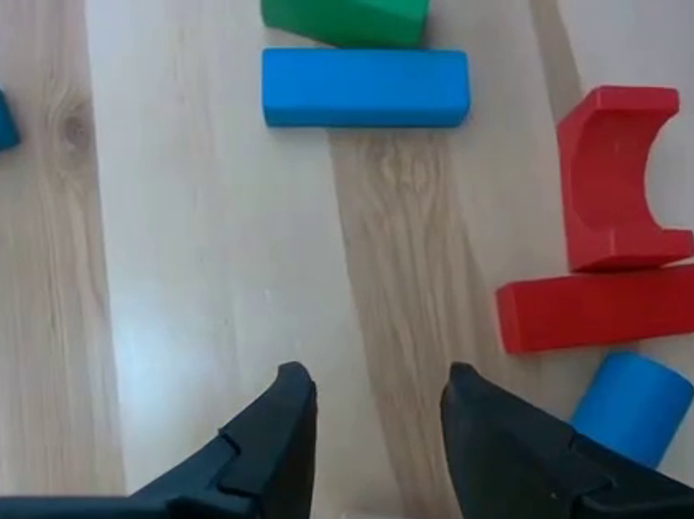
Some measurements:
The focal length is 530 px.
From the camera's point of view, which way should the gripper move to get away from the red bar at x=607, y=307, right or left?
left

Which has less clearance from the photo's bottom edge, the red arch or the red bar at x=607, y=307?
the red bar

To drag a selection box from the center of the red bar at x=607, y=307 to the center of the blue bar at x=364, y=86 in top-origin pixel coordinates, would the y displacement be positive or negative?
negative

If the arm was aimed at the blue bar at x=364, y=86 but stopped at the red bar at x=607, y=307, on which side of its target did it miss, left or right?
right

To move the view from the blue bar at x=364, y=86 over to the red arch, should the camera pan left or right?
right

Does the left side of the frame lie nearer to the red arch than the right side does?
no

